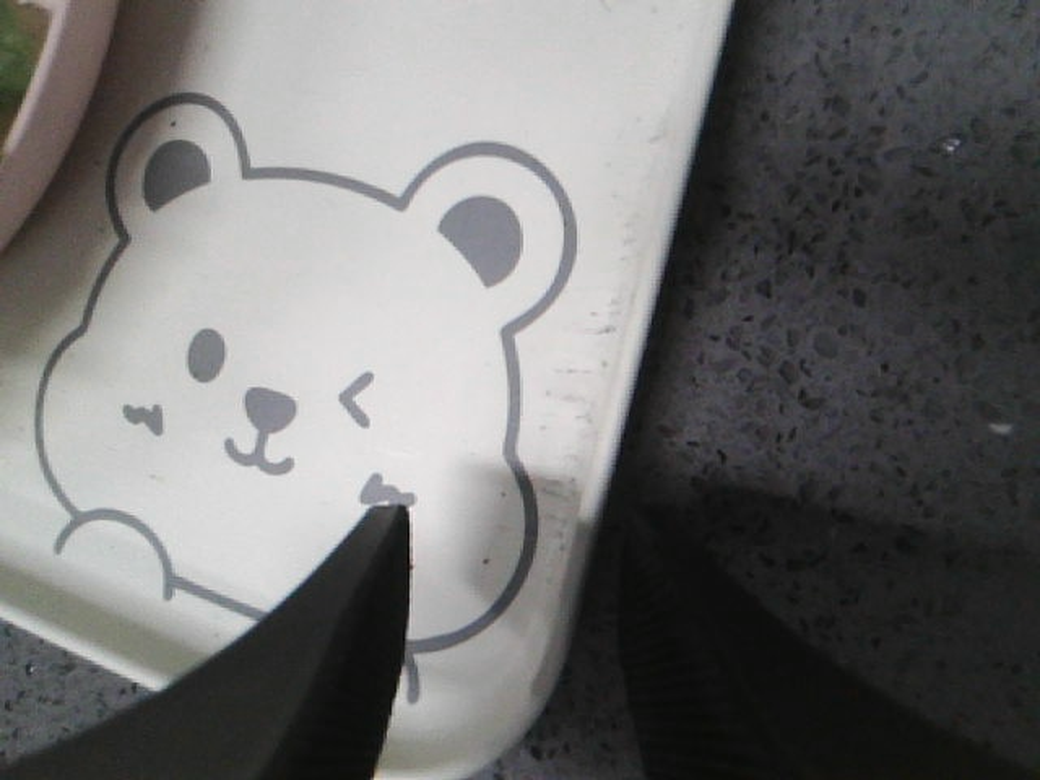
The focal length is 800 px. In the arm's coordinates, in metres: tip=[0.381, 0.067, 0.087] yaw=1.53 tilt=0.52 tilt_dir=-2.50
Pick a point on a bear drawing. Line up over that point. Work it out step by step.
Bear drawing: pixel (277, 374)
Going straight down, the gripper lands at: (536, 554)
Error right in the image ≈ -0.049 m
Error up in the image ≈ 0.027 m
Image right, in the arm's axes = (cos(yaw), sin(yaw)) = (cos(1.53), sin(1.53)) = (0.041, 0.999)
Image up, in the arm's axes = (-sin(yaw), cos(yaw)) = (-0.999, 0.041)
Move = error right · image right + error up · image up = -0.049 · (0.041, 0.999) + 0.027 · (-0.999, 0.041) = (-0.029, -0.048) m
New position = tip + move = (0.381, 0.067) + (-0.029, -0.048) = (0.352, 0.019) m
Length of the move = √((-0.029)² + (-0.048)²) = 0.056 m
Already lined up (within 0.02 m)? 0.056 ≥ 0.02, so no
